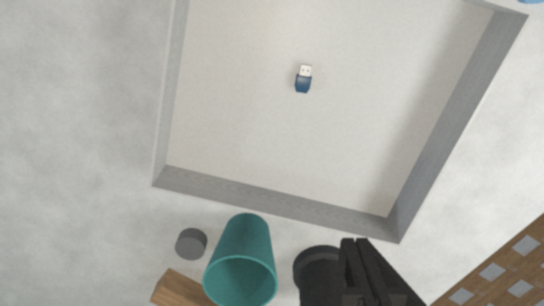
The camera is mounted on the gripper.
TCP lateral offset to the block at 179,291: Left: 16.9cm
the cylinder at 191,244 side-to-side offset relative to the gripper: Left: 14.5cm
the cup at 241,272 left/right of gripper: Left
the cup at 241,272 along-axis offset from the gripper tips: 23.0cm
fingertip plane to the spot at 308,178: 27.2cm
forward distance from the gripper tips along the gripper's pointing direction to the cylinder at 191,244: 25.7cm
